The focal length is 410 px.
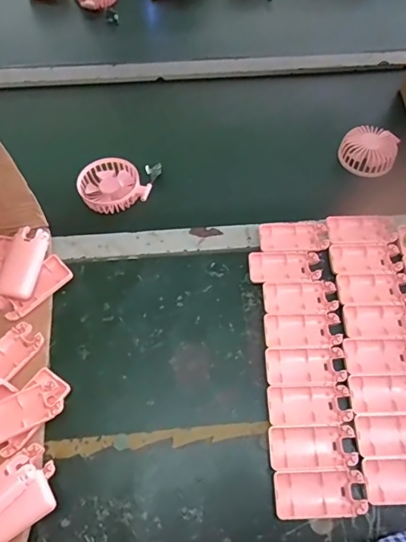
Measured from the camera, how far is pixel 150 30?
1004mm

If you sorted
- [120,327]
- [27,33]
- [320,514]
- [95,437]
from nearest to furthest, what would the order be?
1. [320,514]
2. [95,437]
3. [120,327]
4. [27,33]

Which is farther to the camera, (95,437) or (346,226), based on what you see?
(346,226)

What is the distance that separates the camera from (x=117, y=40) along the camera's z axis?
1014 millimetres

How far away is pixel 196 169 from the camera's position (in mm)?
1026

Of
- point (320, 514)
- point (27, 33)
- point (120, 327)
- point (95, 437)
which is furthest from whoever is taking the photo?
point (27, 33)

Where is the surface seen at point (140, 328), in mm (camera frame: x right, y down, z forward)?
(-79, 74, 527)

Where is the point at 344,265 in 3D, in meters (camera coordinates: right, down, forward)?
(0.193, -0.007, 0.550)

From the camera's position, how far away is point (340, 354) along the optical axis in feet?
1.60

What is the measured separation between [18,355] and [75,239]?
0.18m

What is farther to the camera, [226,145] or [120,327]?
[226,145]

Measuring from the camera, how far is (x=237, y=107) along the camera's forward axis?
0.91 metres

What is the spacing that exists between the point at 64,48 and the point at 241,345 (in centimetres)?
88.6

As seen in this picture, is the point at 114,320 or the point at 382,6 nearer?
the point at 114,320

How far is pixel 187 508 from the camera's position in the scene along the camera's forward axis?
0.43 meters

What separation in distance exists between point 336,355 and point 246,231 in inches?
8.28

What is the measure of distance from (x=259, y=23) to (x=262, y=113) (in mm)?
284

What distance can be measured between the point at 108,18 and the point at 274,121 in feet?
1.35

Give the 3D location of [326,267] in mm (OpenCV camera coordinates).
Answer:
(170, -4, 557)

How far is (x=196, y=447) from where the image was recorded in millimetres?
457

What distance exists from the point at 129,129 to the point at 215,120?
0.639ft

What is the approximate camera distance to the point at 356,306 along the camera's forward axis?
517mm

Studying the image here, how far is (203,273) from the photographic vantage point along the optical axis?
561mm
